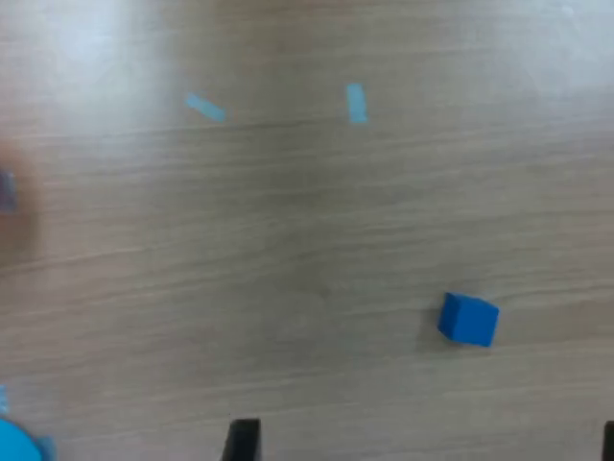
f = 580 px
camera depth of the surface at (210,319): 37.0 cm.
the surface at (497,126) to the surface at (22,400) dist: 34.1 cm.
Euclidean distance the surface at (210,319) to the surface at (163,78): 15.0 cm.
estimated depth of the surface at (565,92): 37.2 cm.
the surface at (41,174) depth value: 35.1 cm.
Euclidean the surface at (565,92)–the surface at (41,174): 32.5 cm.
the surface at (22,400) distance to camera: 36.6 cm.
